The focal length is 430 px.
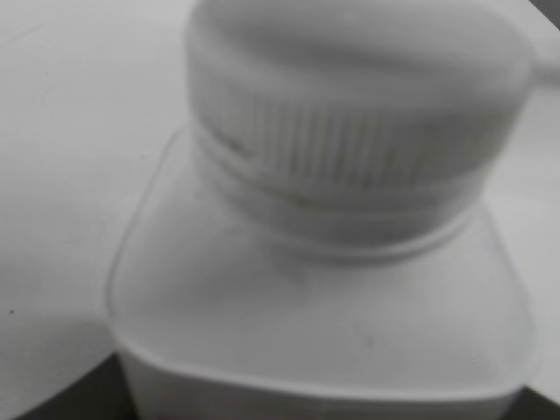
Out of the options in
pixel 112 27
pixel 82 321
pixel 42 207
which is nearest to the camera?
pixel 82 321

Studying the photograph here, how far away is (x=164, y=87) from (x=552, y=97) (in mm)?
246

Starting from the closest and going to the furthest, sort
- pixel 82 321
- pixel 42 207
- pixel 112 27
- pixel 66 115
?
pixel 82 321
pixel 42 207
pixel 66 115
pixel 112 27

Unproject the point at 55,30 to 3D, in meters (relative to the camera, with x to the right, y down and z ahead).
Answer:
(-0.158, -0.117, 0.306)

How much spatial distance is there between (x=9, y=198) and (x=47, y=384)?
0.303 ft

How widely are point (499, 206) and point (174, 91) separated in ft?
0.62

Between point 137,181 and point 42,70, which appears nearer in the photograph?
point 137,181

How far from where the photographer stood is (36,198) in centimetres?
19.1

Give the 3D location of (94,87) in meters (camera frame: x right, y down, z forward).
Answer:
(-0.111, -0.065, 0.258)

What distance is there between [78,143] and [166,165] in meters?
0.05

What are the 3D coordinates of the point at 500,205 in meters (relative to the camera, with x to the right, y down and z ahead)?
(0.104, 0.004, 0.205)

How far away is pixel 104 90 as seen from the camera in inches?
10.06

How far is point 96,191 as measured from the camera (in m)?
0.20

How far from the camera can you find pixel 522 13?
377mm

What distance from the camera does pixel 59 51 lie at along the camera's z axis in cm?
28.5

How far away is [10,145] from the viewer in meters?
0.22

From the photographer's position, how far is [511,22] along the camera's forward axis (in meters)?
0.35

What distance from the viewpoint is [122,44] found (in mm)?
298

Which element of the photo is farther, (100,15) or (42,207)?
(100,15)

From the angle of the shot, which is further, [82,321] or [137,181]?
[137,181]

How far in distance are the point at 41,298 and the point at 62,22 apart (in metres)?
0.24

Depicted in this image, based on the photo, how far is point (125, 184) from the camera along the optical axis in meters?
0.20

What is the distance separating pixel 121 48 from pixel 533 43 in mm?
304
